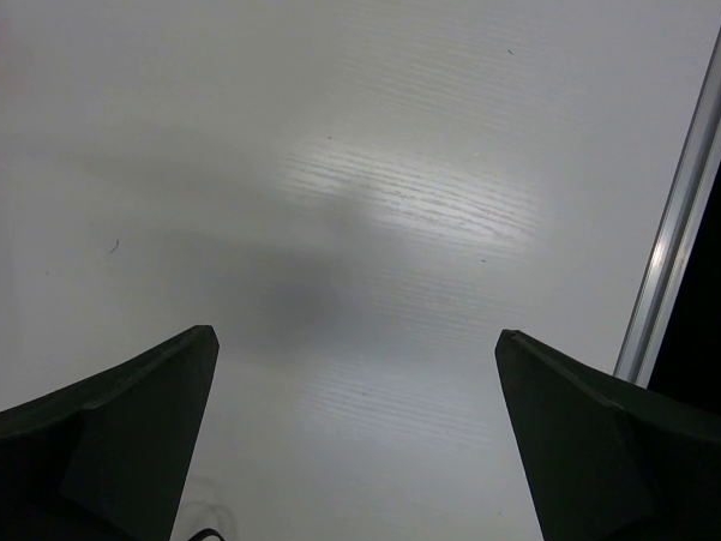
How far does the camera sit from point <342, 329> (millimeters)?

327 mm.

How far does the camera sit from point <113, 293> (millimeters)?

320 mm.

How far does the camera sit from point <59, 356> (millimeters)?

325 mm.

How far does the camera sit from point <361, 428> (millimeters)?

339 mm.

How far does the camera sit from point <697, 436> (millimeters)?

65 mm.

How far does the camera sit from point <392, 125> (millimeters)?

307 mm.

